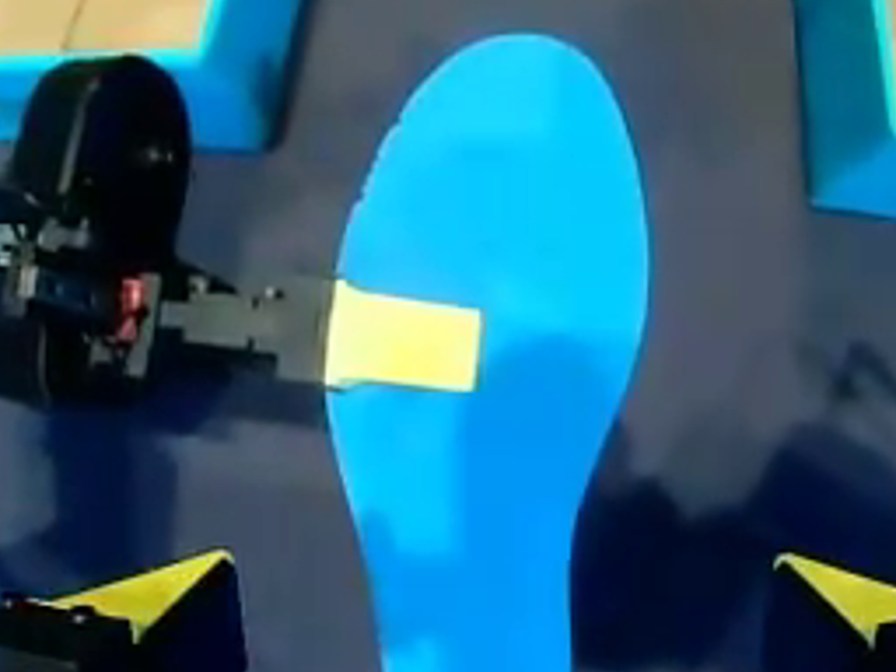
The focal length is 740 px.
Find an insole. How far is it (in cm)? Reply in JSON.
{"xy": [502, 208], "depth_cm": 20.6}
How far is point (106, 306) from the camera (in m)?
0.173
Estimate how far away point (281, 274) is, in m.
0.508
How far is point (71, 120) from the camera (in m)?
0.180
